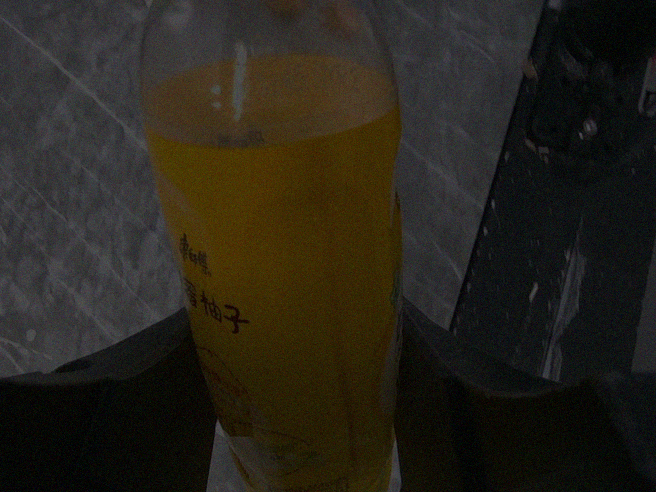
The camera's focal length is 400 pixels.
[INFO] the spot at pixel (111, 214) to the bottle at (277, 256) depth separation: 20.9 centimetres
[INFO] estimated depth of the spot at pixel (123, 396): 6.6 centimetres
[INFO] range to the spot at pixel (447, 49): 30.5 centimetres
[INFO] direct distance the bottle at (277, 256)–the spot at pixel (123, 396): 3.5 centimetres
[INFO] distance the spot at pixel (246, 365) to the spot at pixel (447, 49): 30.7 centimetres
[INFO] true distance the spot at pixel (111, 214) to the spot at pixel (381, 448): 24.2 centimetres
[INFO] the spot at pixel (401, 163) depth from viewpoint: 28.6 centimetres
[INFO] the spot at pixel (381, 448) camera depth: 11.5 centimetres
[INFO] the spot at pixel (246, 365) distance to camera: 7.8 centimetres
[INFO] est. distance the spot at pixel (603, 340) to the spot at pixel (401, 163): 17.8 centimetres
